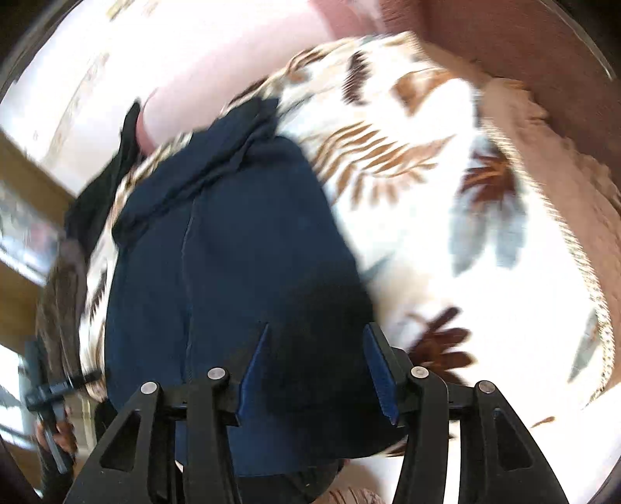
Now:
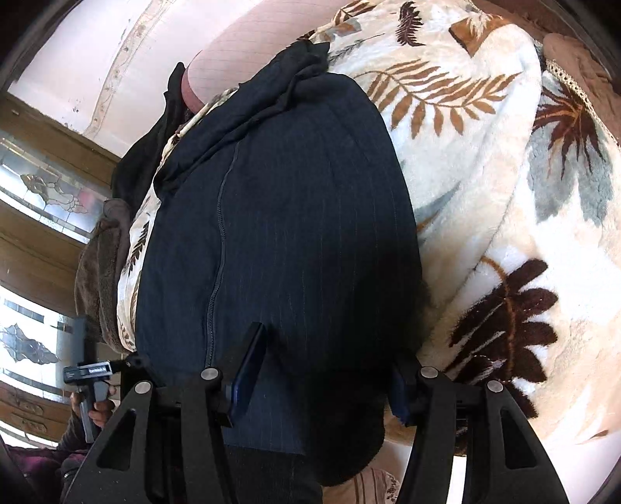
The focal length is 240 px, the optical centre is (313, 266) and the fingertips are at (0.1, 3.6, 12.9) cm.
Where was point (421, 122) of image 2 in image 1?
[360, 193]
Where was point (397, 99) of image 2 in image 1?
[340, 169]
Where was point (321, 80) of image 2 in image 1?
[270, 147]
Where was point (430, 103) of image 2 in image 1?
[369, 173]
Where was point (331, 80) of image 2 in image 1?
[279, 147]
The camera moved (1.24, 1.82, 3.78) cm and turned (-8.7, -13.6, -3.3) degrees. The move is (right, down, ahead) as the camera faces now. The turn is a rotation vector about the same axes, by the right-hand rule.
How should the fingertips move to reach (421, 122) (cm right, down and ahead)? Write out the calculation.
Same point in image 1: (360, 193)
Lens distortion: too large to triangulate
Estimated depth ≈ 15.1 cm
Right of the camera ≈ 8.5 cm
Down from the camera ≈ -11.5 cm
From the fingertips = (right, down, depth) − fingertips = (8.5, -11.5, 15.1) − (0.1, 3.6, 12.9) = (8.4, -15.1, 2.2) cm
Between the fingers? no
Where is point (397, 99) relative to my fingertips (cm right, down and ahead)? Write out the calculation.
Same point in image 1: (340, 169)
Lens distortion: too large to triangulate
Estimated depth ≈ 17.3 cm
Right of the camera ≈ 7.8 cm
Down from the camera ≈ -15.5 cm
From the fingertips = (right, down, depth) − fingertips = (7.8, -15.5, 17.3) − (0.1, 3.6, 12.9) = (7.7, -19.1, 4.4) cm
Between the fingers? no
